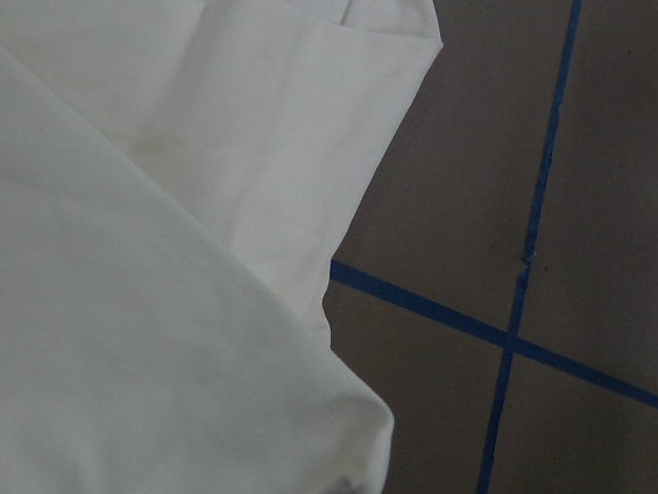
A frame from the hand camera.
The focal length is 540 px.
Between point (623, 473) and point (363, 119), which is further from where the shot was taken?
Point (623, 473)

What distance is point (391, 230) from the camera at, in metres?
0.296m

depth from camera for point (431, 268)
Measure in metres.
0.311m

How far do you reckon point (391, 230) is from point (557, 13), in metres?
0.231m

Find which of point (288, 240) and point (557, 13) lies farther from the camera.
Point (557, 13)

